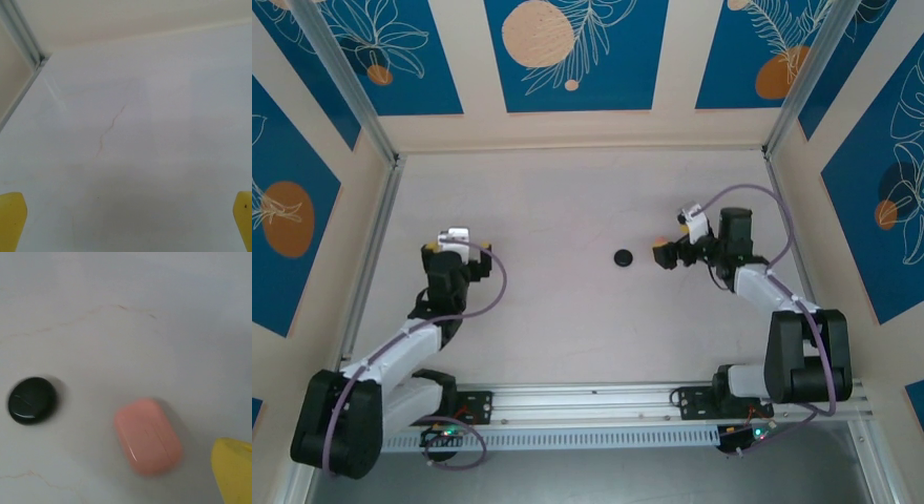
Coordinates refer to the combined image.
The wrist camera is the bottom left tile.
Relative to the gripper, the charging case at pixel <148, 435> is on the right.
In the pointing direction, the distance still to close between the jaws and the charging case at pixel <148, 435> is 6.6cm.
